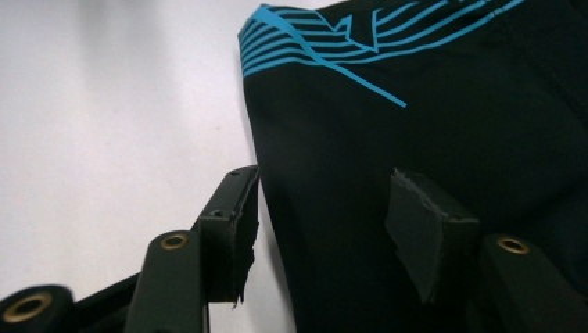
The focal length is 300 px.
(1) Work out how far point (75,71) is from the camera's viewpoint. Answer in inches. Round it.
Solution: 7 inches.
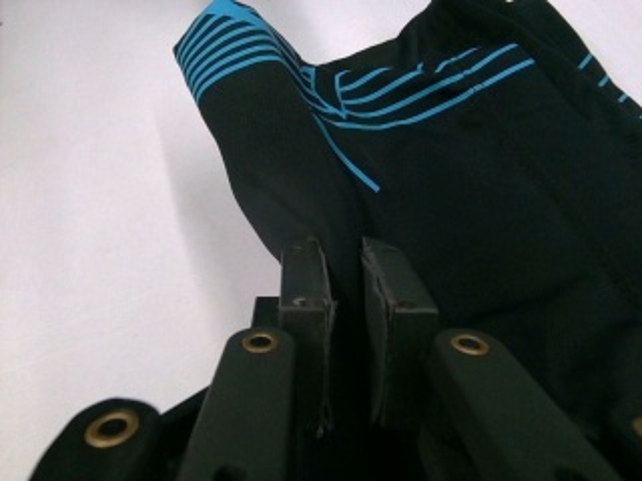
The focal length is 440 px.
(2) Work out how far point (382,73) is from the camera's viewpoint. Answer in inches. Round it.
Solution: 7 inches.
